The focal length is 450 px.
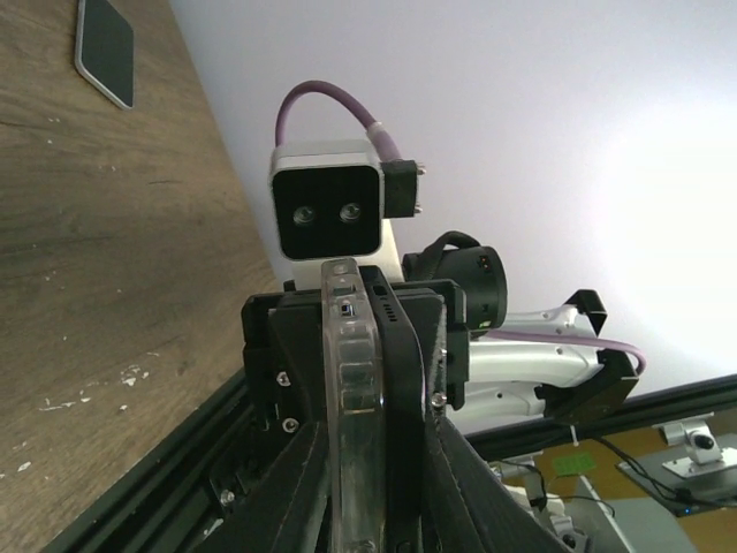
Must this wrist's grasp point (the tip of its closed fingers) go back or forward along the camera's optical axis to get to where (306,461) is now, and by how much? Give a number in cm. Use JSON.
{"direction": "back", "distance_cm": 2.3}

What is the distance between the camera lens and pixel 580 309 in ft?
1.338

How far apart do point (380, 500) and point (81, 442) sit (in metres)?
0.346

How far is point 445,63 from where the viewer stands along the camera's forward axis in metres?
0.711

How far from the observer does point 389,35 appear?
0.716 m

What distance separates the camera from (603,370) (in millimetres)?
386

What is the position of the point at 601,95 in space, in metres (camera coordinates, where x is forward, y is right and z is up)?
(0.683, 0.349, 0.283)

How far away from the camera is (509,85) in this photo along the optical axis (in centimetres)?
70.1

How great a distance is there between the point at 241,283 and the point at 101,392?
0.295 m

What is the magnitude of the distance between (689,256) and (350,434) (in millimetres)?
807

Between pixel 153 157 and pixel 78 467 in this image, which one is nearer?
pixel 78 467

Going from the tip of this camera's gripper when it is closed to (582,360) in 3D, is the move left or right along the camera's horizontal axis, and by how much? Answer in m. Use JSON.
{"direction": "right", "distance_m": 0.176}

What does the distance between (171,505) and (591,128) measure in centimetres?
74.1

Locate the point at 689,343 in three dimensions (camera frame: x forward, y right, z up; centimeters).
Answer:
(74.2, 52.6, -10.5)

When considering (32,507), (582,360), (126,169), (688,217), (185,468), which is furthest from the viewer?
(688,217)

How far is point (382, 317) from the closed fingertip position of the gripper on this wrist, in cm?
2.9

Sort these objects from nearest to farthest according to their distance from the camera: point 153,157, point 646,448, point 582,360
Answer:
point 582,360 → point 153,157 → point 646,448

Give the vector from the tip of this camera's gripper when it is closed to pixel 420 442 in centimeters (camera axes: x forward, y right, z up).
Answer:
(-0.5, 0.9, 0.2)

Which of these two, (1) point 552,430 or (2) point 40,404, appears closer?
(2) point 40,404

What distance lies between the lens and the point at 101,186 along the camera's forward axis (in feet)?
1.453

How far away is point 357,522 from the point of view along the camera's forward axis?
9.1 cm

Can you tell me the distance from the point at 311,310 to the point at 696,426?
83.1cm

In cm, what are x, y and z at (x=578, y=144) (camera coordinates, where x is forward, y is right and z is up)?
(70.2, 32.2, 21.3)

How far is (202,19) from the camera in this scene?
0.754 metres

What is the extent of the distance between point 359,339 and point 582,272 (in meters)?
0.738

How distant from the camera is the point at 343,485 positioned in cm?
9.0

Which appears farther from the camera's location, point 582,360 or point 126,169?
point 126,169
